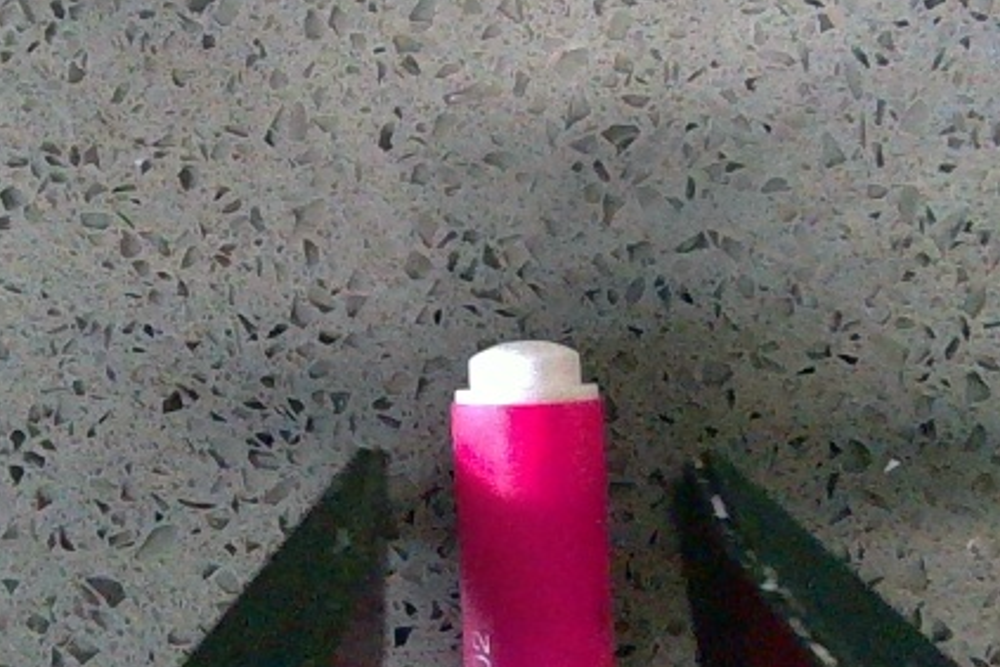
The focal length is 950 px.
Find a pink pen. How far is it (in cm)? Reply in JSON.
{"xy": [528, 429], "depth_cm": 9.1}
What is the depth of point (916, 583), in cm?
9.8
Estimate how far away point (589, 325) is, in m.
0.103
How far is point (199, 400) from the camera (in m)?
0.104
